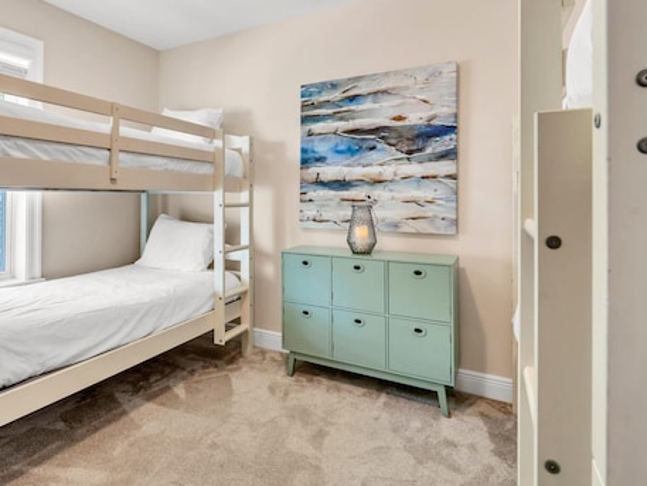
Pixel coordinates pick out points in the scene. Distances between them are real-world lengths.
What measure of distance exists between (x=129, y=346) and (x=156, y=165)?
90 centimetres

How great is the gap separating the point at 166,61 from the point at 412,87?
2.12 m

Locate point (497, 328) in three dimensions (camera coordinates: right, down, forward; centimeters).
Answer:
(94, 45, 236)

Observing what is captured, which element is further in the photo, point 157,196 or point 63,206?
point 157,196

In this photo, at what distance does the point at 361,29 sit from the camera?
2.47 meters

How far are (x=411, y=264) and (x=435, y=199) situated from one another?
1.56ft

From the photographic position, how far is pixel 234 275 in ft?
8.92

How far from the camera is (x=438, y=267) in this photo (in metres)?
2.10

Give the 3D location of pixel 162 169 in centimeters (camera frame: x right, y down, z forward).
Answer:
(-85, -39, 199)

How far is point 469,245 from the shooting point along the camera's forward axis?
2.37 metres

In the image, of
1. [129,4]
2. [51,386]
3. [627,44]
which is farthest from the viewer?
[129,4]

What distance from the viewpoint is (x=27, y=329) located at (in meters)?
1.46

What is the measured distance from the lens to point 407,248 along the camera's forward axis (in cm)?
250

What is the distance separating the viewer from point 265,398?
7.23 feet

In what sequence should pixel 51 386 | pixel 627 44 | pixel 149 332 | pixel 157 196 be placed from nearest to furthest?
pixel 627 44 < pixel 51 386 < pixel 149 332 < pixel 157 196

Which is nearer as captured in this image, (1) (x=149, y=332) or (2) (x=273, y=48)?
(1) (x=149, y=332)

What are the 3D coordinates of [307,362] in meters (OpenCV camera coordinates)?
(-0.11, 0.74, 2.61)

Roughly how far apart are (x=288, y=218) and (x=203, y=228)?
63cm

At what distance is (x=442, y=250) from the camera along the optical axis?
243 cm

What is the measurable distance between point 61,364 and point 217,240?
3.63ft

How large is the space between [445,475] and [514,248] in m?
1.09

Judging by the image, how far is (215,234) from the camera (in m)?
2.47
